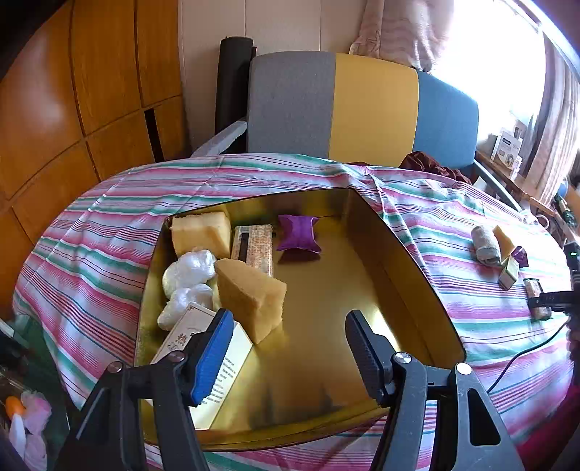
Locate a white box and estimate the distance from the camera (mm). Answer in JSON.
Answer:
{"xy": [232, 366], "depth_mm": 169}

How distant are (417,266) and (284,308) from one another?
149 millimetres

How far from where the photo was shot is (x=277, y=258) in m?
0.286

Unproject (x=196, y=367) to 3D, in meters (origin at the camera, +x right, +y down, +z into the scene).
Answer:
(-0.034, 0.042, 0.069)

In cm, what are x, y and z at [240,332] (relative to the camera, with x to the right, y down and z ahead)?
(-4.0, 6.6, 17.7)

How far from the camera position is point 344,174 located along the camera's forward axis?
42.2 centimetres

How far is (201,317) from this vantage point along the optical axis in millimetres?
167

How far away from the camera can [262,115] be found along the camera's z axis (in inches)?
33.35

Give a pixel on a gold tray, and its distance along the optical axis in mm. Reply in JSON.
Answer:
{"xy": [398, 282], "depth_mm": 240}

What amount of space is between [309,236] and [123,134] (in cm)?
97.0

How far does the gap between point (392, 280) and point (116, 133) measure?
107.1cm

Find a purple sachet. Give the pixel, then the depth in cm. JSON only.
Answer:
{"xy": [298, 237], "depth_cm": 27.9}

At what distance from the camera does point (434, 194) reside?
403 millimetres

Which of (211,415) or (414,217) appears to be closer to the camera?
(211,415)

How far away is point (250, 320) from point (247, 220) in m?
0.172

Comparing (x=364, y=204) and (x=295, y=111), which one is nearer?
(x=364, y=204)

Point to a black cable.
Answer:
[517,355]

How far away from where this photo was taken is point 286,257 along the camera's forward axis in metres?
0.288

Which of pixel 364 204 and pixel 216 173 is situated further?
pixel 216 173

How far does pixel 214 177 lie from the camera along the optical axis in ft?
1.465

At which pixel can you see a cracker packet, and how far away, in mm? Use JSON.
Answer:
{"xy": [254, 246], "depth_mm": 274}

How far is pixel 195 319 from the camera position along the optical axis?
0.543 ft
